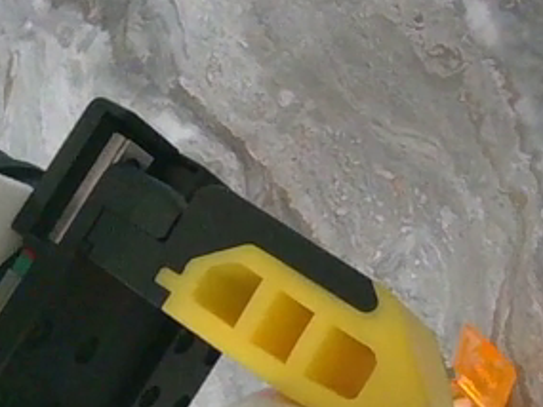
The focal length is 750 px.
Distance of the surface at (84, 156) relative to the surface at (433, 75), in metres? 0.274 m
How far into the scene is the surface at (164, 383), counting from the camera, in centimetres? 18.0 cm
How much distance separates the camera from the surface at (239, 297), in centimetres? 14.0 cm
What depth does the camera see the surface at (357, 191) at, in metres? 0.397 m
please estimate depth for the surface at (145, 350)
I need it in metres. 0.173 m
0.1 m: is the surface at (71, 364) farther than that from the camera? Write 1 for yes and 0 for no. 1
